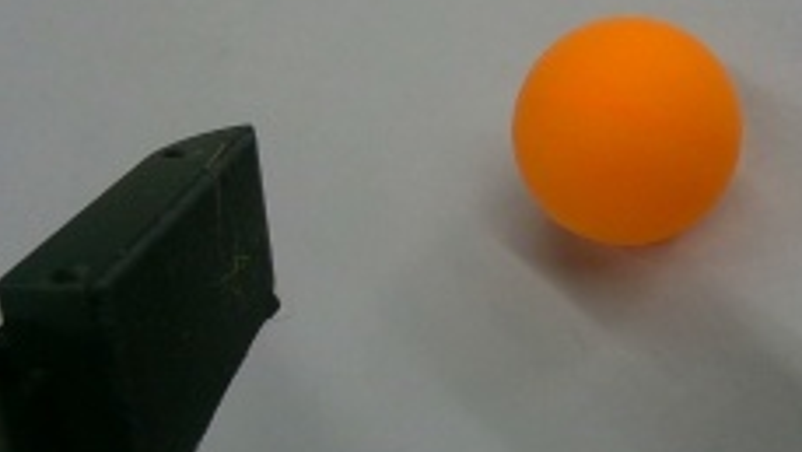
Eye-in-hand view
[INFO] breadth of the orange ball at 625,106 (m): 0.038
